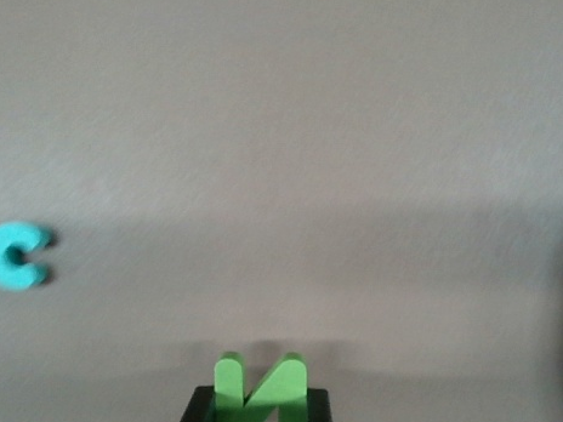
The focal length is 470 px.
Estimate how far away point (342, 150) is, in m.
0.175
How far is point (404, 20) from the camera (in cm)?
17.1
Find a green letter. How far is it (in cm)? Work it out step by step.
Position in the image: (256, 400)
Opposite edges: (214, 403), (307, 403)
Span in pixels = 307 - 214 = 93 px
True span: about 3.0 cm
Depth = focal length * true span / span in pixels = 470 * 3.0 / 93 = 15.2 cm
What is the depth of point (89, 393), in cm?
18.6
